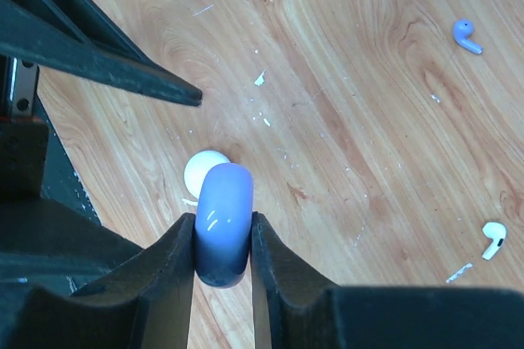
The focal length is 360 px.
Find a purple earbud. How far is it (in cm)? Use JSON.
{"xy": [463, 26], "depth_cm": 30.5}
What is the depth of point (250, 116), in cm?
35.7
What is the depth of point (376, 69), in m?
0.330
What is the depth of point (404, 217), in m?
0.328
